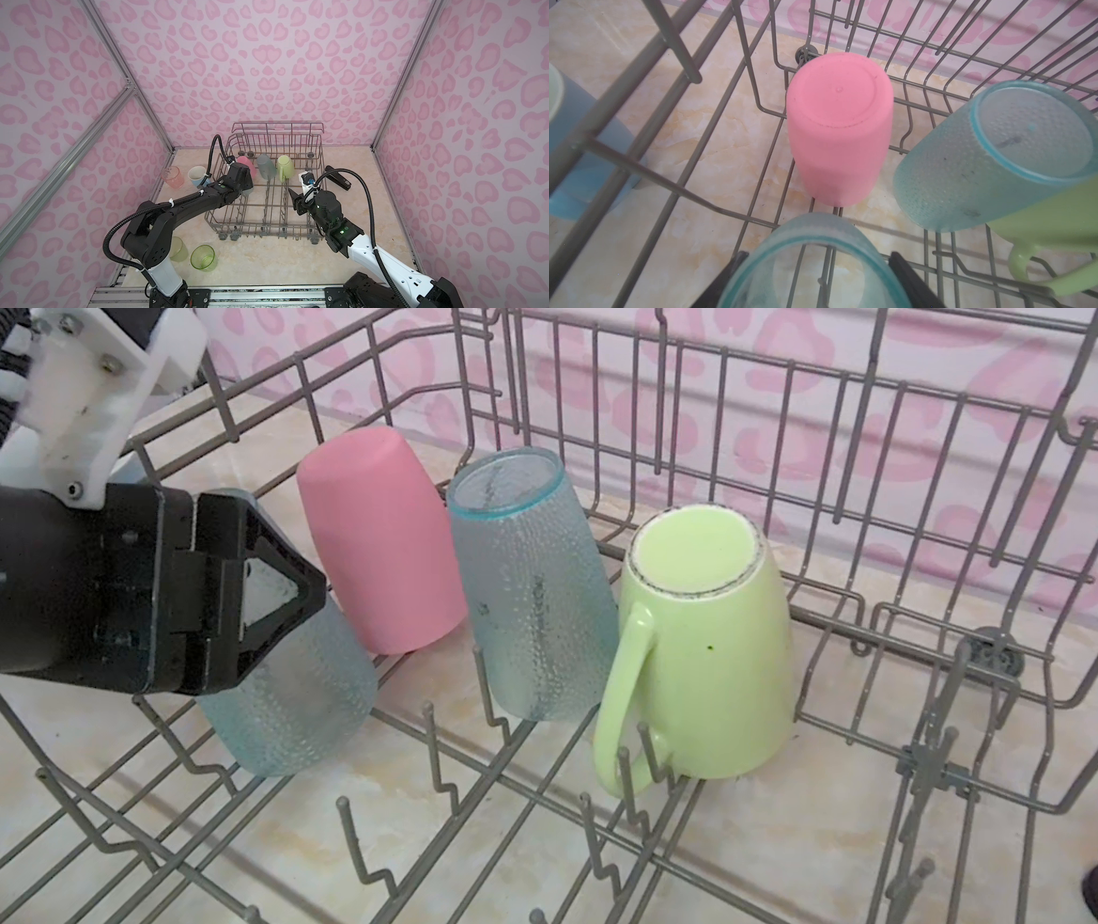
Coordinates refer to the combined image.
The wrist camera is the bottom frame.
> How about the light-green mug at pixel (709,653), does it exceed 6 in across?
no
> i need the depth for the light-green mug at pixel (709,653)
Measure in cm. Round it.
roughly 30 cm
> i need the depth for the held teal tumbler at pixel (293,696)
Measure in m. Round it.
roughly 0.35 m
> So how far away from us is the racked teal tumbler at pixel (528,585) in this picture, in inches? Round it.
roughly 14 in
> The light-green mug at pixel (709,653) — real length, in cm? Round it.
roughly 12 cm
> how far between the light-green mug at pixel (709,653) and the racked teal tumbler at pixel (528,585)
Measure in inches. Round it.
roughly 4 in
